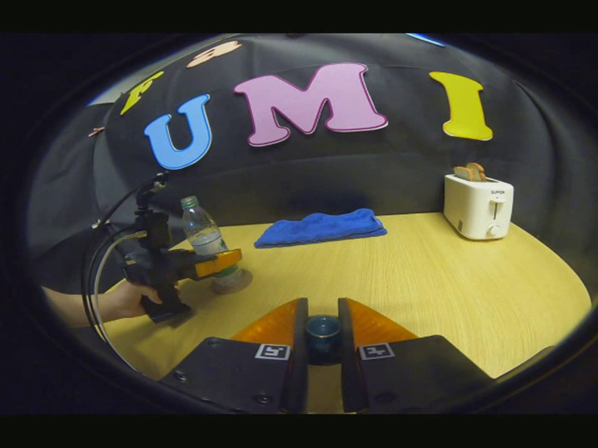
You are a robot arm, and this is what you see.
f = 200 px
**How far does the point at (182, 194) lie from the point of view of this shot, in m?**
About 0.683 m.

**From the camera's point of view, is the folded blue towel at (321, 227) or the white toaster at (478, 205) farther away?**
The folded blue towel.

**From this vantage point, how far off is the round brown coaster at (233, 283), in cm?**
About 38.0 cm.

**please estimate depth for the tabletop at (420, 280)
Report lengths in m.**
About 0.277 m.

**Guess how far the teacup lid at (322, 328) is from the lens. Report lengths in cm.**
About 10.1 cm.

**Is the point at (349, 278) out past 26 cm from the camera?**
Yes.

